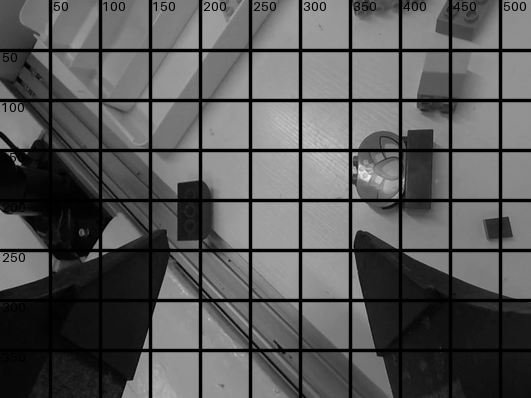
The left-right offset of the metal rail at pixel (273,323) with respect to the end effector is 0.6 cm to the right.
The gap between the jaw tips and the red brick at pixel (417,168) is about 16.3 cm.
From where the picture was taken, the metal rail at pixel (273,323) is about 32.8 cm away.
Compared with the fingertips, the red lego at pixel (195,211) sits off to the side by 7.7 cm to the left.
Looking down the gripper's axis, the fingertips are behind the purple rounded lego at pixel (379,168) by 10.7 cm.
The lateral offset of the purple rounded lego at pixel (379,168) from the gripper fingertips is 9.2 cm to the right.
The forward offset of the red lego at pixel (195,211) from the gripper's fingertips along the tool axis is 12.8 cm.
